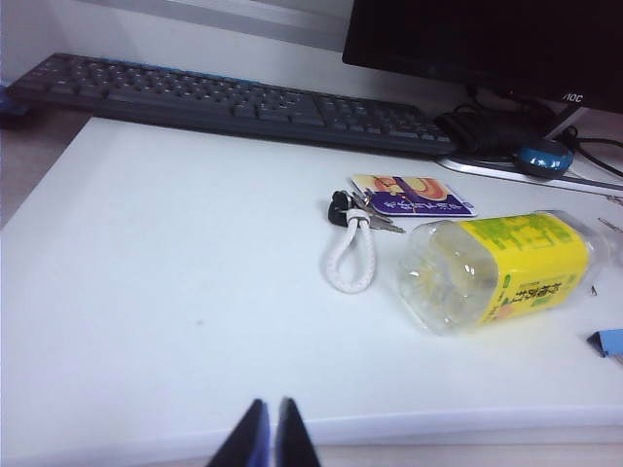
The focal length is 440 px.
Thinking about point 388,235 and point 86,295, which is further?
point 388,235

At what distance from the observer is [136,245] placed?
274 mm

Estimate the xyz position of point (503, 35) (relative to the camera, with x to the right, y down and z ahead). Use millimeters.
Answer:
(192, -208, 464)

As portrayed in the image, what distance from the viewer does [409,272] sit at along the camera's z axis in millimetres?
279

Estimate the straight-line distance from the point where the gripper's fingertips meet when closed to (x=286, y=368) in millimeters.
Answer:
130

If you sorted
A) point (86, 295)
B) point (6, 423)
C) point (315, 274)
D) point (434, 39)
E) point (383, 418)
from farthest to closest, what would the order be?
point (434, 39)
point (315, 274)
point (86, 295)
point (383, 418)
point (6, 423)

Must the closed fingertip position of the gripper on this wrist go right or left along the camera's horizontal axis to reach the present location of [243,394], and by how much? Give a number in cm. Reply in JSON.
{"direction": "left", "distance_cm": 2.6}

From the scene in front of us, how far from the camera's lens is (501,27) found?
0.459 m

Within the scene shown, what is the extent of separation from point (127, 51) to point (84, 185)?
0.278 m

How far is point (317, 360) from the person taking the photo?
0.230 metres

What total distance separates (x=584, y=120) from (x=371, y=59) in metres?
0.373

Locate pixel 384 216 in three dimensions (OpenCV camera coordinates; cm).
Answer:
(5.4, -1.5, 36.5)

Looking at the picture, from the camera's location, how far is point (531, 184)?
1.663 ft

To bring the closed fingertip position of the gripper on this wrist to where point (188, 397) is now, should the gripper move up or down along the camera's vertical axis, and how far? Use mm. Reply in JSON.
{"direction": "down", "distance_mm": 35}

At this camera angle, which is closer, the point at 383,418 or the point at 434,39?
the point at 383,418

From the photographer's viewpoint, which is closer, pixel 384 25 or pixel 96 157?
pixel 96 157

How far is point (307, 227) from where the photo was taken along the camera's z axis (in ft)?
1.085

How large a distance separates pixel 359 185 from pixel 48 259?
24.8cm

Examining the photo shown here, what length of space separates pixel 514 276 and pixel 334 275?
10.6 cm

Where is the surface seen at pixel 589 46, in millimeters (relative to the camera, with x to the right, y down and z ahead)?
(292, -204, 479)

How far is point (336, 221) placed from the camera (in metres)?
0.340

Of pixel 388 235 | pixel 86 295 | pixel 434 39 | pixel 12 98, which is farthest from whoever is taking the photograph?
pixel 434 39

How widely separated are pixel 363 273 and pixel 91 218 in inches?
7.13

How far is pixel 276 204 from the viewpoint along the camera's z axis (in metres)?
0.349

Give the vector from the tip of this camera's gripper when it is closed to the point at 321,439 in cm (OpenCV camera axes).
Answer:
(1.0, 5.5, 10.7)

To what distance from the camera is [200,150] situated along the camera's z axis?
401 mm

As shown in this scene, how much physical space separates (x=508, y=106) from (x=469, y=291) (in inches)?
17.24
